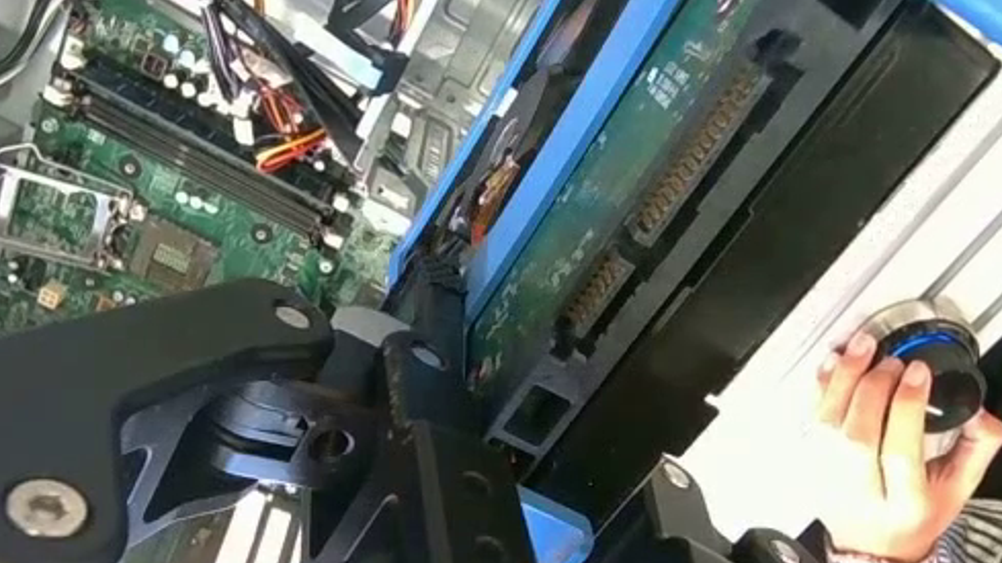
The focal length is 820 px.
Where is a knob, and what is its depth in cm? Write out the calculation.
Location: (927, 332)
Endpoints: (898, 306), (973, 414)
Apparent size = sqrt((973 - 898)**2 + (414 - 306)**2) = 131 px
Real size ~ 7.2 cm
Distance = focal length * real size / apparent size = 820 * 7.2 / 131 = 45.1 cm
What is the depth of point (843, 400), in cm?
46.5
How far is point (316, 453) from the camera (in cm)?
10.7
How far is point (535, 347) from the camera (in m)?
0.12
